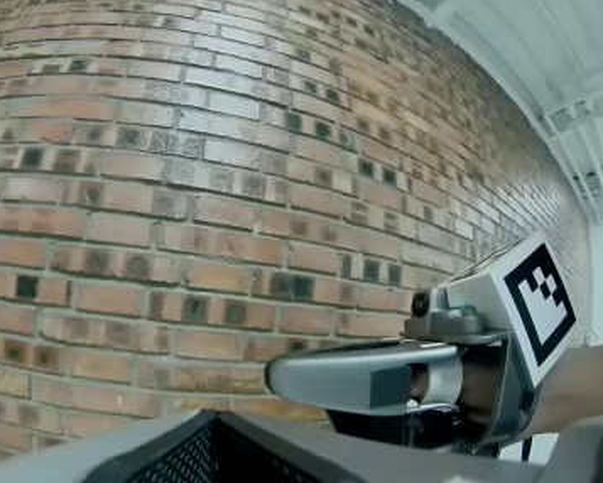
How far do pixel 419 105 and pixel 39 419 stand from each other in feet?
4.219

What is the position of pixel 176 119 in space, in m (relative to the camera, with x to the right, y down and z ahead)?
(-0.223, -0.249, 0.443)

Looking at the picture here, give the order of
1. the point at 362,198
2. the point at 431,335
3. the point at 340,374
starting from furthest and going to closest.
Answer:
the point at 362,198 → the point at 431,335 → the point at 340,374

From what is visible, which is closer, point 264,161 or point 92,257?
point 92,257

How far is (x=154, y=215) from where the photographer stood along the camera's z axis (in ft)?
1.273

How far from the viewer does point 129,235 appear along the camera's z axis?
360 mm

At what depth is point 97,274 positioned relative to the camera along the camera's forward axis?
32.0 centimetres

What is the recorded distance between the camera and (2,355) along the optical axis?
202mm

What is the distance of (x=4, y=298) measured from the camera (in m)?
0.226

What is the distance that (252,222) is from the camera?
0.472 metres

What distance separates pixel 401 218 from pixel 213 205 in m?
0.459

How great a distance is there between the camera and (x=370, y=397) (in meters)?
0.121

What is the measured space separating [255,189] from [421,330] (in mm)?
386

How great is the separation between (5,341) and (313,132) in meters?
0.748

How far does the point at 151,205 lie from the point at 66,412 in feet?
1.329

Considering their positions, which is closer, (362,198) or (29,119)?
(29,119)

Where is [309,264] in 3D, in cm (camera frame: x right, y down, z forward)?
(1.7, 4.4, 51.4)

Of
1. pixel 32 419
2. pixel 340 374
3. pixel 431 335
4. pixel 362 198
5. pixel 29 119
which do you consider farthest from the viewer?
pixel 362 198

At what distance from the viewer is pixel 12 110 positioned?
281 mm

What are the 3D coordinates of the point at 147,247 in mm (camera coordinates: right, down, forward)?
(-251, 3, 373)

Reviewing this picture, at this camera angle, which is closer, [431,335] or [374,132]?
[431,335]

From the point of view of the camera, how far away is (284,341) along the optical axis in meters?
0.459

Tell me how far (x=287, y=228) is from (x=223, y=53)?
442mm
